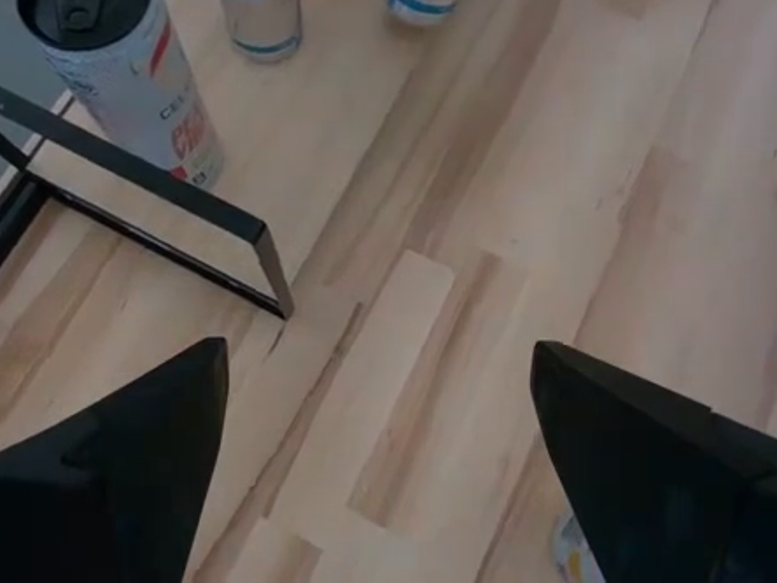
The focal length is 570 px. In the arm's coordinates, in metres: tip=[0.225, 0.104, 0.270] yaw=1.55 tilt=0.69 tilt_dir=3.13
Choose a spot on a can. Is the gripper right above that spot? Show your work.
Can: at (91, 7)
Spot straight below the gripper: (364, 443)
Gap right in the picture ≈ -0.113 m
Gap up in the picture ≈ 0.158 m
Picture right, in the arm's axes = (cos(yaw), sin(yaw)) = (cos(1.55), sin(1.55)) = (0.021, 1.000)
Picture up, in the arm's axes = (-sin(yaw), cos(yaw)) = (-1.000, 0.021)
Move = gap right * picture right + gap up * picture up = -0.113 * (0.021, 1.000) + 0.158 * (-1.000, 0.021) = (-0.160, -0.110) m
Goal = tip + move = (0.225, 0.104) + (-0.160, -0.110) = (0.065, -0.006) m
Length of the move = sqrt((-0.160)^2 + (-0.110)^2) = 0.194 m
Lined up (within 0.02 m)? 0.194 >= 0.02, so no
